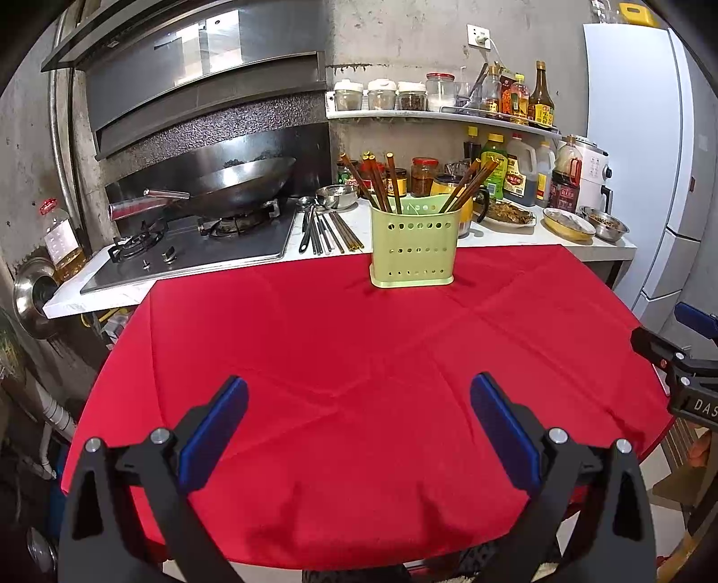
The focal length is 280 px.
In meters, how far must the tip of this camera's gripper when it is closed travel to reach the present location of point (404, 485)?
0.16

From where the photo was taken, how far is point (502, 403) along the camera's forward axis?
0.08 metres

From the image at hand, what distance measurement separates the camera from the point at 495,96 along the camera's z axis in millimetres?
616

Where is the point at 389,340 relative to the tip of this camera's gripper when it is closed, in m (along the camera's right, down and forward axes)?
(0.040, 0.015, 0.230)

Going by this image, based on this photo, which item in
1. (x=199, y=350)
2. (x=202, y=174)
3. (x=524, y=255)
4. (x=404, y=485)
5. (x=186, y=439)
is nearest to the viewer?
(x=186, y=439)

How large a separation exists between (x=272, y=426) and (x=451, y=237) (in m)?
0.36

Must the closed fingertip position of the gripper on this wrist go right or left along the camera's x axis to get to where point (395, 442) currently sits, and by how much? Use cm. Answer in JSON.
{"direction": "right", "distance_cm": 3.7}

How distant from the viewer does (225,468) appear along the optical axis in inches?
8.74

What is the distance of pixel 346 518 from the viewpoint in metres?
0.19

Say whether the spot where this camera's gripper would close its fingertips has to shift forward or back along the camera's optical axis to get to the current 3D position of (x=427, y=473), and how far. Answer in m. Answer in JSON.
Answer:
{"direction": "forward", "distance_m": 0.088}

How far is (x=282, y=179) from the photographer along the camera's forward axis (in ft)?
2.02

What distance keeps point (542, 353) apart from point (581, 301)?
0.19 meters

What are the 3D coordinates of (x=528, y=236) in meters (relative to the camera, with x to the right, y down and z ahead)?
(0.446, -0.173, 0.612)

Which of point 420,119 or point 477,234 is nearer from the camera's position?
point 477,234

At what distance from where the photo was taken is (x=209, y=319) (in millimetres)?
408

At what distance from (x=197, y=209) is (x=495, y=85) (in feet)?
3.07

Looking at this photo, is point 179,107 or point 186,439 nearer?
point 186,439

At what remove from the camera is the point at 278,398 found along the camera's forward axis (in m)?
0.29

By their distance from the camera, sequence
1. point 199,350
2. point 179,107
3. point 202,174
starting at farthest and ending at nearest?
point 202,174
point 179,107
point 199,350

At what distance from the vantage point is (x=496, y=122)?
633 mm

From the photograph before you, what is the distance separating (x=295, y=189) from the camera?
0.86 meters

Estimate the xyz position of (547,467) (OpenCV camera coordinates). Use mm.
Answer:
(54, 47, 54)

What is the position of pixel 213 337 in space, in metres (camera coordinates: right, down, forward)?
(-0.217, 0.053, 0.373)

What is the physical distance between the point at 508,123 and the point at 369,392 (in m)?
0.86

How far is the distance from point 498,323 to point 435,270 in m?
0.13

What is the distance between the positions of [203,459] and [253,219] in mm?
705

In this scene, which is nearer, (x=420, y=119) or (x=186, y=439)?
(x=186, y=439)
